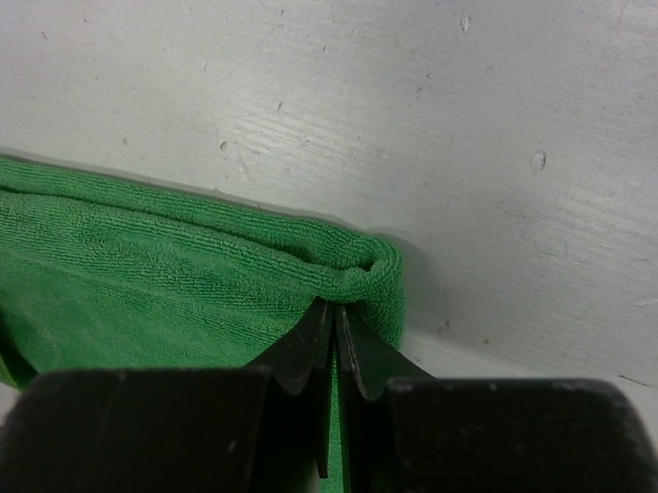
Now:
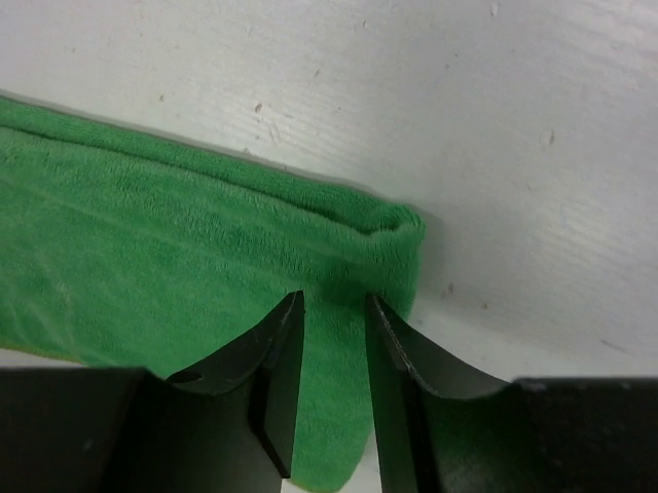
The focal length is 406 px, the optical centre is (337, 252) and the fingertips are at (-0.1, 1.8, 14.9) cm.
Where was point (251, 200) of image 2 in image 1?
[217, 244]
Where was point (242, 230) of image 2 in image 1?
[213, 274]
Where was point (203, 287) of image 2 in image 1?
[181, 331]
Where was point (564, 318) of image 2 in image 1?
[577, 352]
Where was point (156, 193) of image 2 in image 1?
[121, 243]
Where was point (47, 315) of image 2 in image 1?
[37, 361]
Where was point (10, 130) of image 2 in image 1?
out of view
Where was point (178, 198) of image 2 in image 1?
[144, 246]
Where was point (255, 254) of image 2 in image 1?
[231, 297]
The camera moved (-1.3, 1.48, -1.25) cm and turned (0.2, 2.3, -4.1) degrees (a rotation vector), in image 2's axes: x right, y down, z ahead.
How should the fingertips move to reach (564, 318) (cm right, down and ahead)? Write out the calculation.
Same point in image 1: (577, 352)
Lens distortion: small
Corrected for the turn = (577, 352) rotated by (-0.2, -2.3, 4.1) degrees = (548, 367)
Shift in y = 367 - 318 = 49 px
Pixels from centre = 367 - 252 = 115 px
Depth = (focal length * move down - pixels from centre * move ahead) / shift = (406 * 1.48 - 115 * (-1.25)) / 49 = (600.88 - (-143.75)) / 49 = 744.63 / 49 = 15.2 cm
Right of the camera = (x - centre x) * depth / focal length = (564 - 337) * 15.2 / 406 = 8.5 cm
Down from the camera = (y - centre y) * depth / focal length = (318 - 252) * 15.2 / 406 = 2.5 cm
From the fingertips = (right, down, depth) - fingertips = (8.5, 2.5, 15.2) - (-0.1, 1.8, 14.9) = (8.6, 0.7, 0.3) cm
Between the fingers? no
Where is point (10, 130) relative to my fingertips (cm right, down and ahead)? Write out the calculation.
Same point in image 1: out of view, so can't triangulate
Depth by eye: about 17.7 cm
Right of the camera: about -14.5 cm
Down from the camera: about -5.4 cm
From the fingertips = (right, down, depth) - fingertips = (-14.5, -5.4, 17.7) - (-0.1, 1.8, 14.9) = (-14.4, -7.2, 2.8) cm
Between the fingers? no
